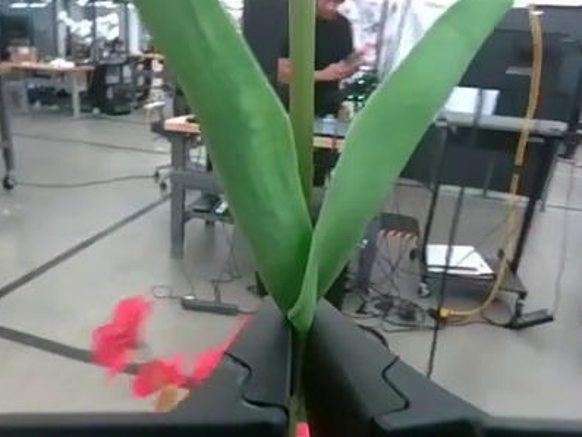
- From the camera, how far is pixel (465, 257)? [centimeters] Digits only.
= 308.3
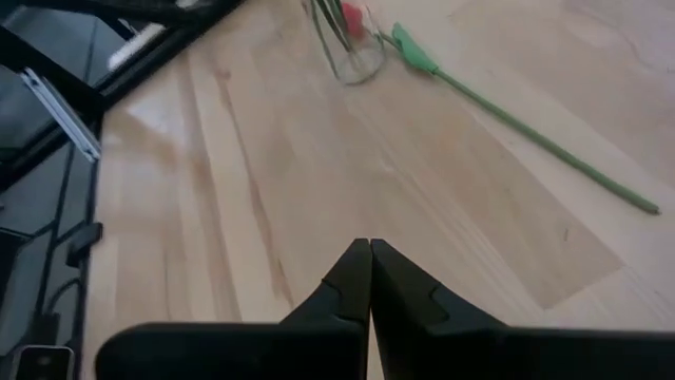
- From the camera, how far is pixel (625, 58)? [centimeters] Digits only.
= 23.1
